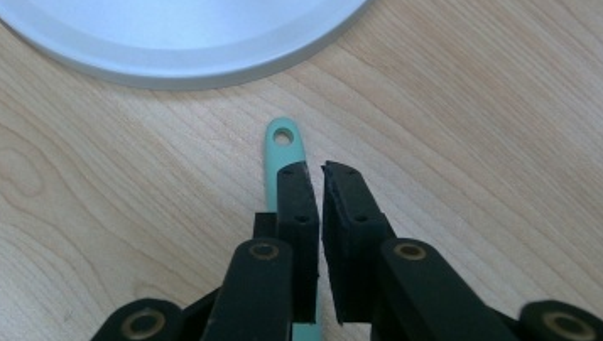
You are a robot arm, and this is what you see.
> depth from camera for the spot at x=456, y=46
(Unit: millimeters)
I'd estimate 166 mm.
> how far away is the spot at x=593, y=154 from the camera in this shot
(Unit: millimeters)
Its depth is about 163 mm.
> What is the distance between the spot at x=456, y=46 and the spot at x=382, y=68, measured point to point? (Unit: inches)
It comes to 1.4 in.
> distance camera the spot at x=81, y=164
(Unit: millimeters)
Around 142 mm.
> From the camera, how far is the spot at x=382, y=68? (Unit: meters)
Close to 0.161 m.
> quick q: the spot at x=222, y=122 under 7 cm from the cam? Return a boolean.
False
